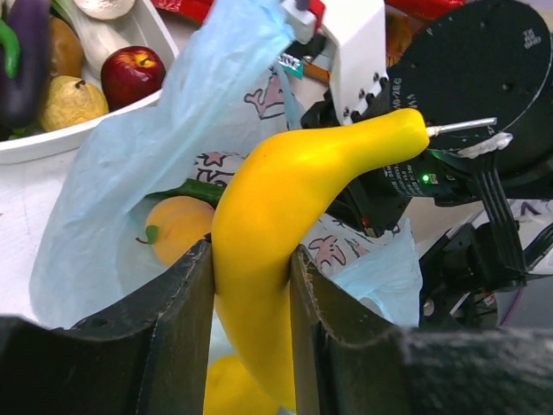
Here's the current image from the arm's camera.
If a person has spotted the yellow toy banana, is looking leftward in the picture the right advice for finding the red apple? Yes
If a cursor that belongs on the red apple sat on the yellow toy banana instead, which way would it be off, right or left? Right
Drag the eggplant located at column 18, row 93 horizontally toward the nearest side edge of the frame. Which of its sides is at the front, right or left? Left
Would the eggplant have to move leftward in the picture to reach its centre? No
Suppose a cable pulls the eggplant and the yellow toy banana toward the lens at the same speed. Does the yellow toy banana arrive first? Yes
Someone says the red apple is farther from the camera than the yellow toy banana. Are they right? Yes
